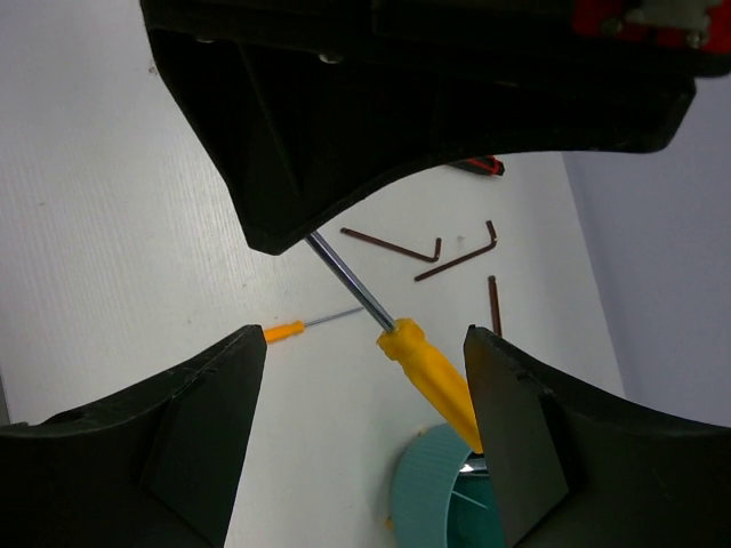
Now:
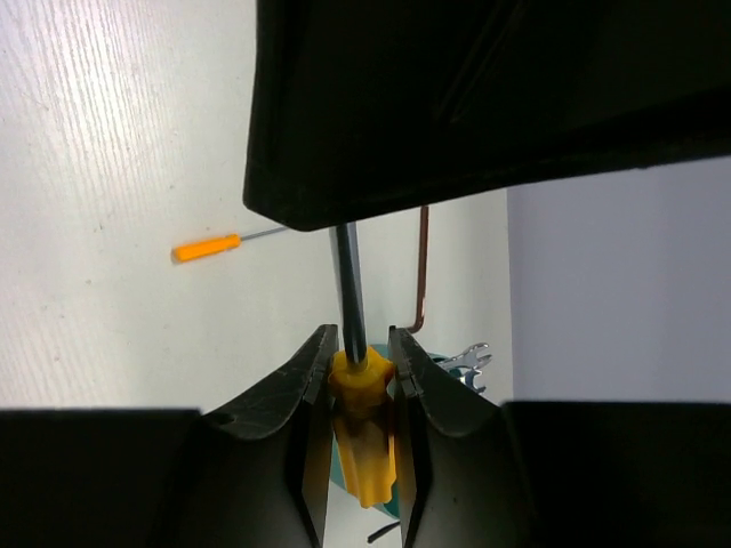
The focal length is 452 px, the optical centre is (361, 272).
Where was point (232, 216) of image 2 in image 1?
[297, 305]
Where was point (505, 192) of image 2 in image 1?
[588, 262]
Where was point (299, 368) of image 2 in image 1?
on the gripper
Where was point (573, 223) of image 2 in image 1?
[672, 283]
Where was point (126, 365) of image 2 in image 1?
hidden
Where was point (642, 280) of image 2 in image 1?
out of view
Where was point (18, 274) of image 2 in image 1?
[128, 360]
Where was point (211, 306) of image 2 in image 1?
[282, 385]
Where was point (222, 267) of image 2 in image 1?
[290, 350]
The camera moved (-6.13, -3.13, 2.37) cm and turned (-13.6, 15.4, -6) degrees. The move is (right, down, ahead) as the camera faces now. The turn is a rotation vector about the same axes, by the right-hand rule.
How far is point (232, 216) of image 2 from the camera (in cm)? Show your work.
In image 1: (297, 305)
Lens distortion: small
Corrected for the turn = (297, 305) rotated by (13.6, -15.4, 6) degrees = (165, 180)
Disparity in x = 165 - 232 = -67 px
Pixels from centre = 165 - 361 = -196 px
Depth = (focal length * move right - pixels from centre * move ahead) / disparity = (452 * (-6.13) - (-196) * 2.37) / (-67) = (-2770.76 - (-464.52)) / (-67) = -2306.24 / (-67) = 34.4 cm
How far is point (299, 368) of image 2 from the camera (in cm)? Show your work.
In image 1: it moves with the camera, so can't triangulate
Depth by eye ≈ 10.2 cm
